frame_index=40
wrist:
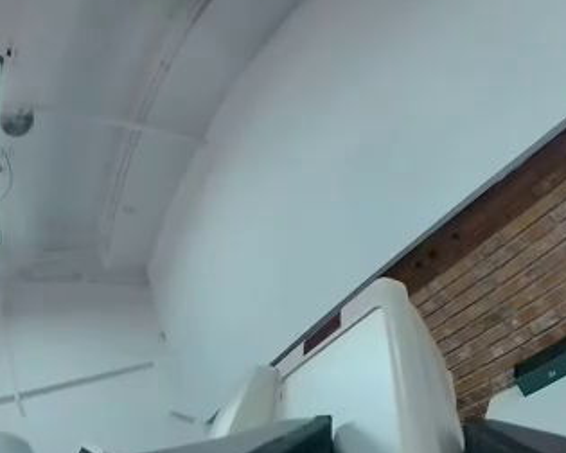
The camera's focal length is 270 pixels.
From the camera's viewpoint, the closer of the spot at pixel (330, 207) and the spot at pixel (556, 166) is the spot at pixel (556, 166).
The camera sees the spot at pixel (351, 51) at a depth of 49 inches.
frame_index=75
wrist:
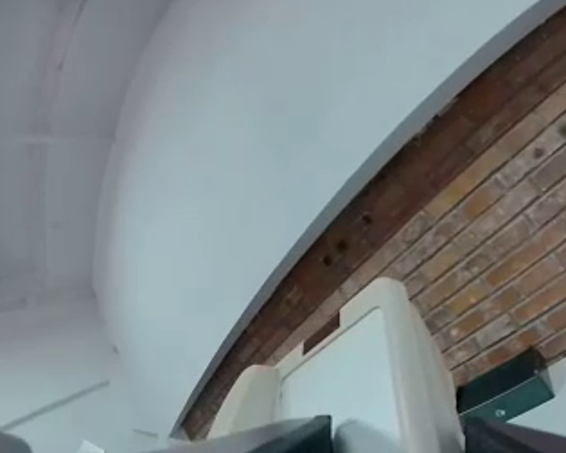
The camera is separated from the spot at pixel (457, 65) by 19 inches.
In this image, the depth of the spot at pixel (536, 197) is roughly 18 inches.
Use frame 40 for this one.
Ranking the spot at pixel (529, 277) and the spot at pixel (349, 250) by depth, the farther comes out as the spot at pixel (349, 250).
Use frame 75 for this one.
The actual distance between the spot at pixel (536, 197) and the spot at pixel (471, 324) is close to 15 inches.
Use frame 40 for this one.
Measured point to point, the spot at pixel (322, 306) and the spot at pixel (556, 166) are 44 inches apart.
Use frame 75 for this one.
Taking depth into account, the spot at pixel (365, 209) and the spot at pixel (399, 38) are 18 inches apart.
